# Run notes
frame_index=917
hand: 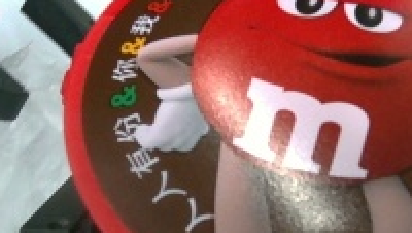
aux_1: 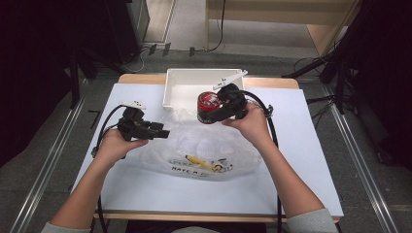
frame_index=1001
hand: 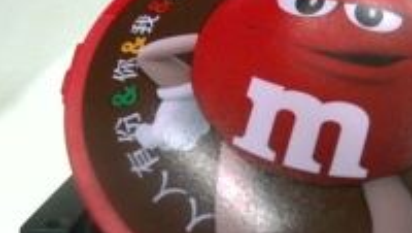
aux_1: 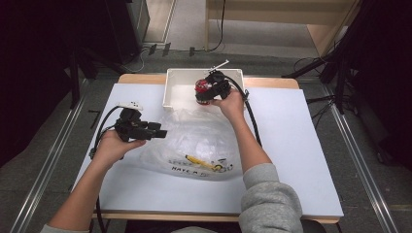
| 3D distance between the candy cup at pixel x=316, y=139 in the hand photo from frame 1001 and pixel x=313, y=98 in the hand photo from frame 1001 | 0.7 cm |
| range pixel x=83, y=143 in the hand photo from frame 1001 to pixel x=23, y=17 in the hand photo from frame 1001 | 13.8 cm |
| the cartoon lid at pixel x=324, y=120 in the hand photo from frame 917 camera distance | 6.7 cm |
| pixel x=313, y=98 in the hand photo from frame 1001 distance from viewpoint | 7.0 cm |
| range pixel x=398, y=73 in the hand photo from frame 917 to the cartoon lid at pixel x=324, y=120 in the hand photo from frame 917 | 1.6 cm |
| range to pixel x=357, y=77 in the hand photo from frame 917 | 7.1 cm |
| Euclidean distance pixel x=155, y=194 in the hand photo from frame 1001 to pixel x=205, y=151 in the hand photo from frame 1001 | 1.0 cm |
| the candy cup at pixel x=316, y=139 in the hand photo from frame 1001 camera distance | 6.6 cm |
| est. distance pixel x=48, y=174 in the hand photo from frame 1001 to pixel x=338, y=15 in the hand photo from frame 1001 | 14.7 cm |
